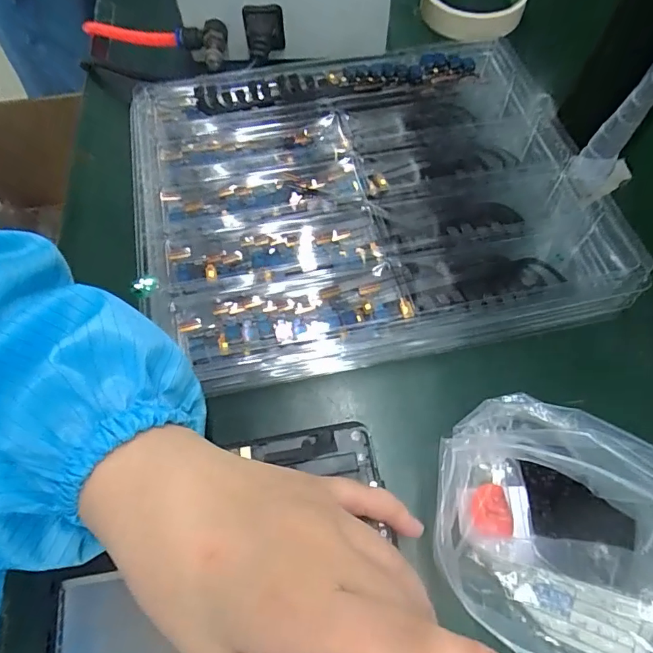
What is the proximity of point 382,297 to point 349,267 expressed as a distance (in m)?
0.026

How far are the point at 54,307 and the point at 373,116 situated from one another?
0.234 metres

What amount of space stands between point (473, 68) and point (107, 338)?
31.4cm

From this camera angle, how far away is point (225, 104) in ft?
1.078

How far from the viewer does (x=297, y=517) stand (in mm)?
173

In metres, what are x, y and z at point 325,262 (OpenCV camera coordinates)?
(-0.001, -0.038, 0.275)

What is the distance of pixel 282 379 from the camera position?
27.0 centimetres

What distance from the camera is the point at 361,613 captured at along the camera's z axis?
15.1 cm

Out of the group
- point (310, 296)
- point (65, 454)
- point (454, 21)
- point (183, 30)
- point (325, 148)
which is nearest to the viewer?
point (65, 454)

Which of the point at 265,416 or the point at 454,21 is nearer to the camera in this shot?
the point at 265,416

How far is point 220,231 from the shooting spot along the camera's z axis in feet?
0.940

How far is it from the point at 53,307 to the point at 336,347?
14.0 centimetres

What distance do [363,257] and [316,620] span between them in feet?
0.598

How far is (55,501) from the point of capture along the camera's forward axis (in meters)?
0.180

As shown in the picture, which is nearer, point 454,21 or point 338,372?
point 338,372

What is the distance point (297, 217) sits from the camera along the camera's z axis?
28.9 cm

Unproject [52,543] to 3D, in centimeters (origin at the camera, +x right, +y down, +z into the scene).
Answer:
(-10.9, 8.6, 18.7)

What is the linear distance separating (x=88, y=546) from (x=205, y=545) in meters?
0.071

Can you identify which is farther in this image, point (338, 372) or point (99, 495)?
point (338, 372)

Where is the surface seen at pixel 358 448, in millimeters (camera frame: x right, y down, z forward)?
(16, 59, 228)

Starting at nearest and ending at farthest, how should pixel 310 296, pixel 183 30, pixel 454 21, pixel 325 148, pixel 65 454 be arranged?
pixel 65 454 → pixel 310 296 → pixel 325 148 → pixel 183 30 → pixel 454 21

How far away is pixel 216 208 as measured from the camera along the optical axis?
297 mm

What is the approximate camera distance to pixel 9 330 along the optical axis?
0.621ft
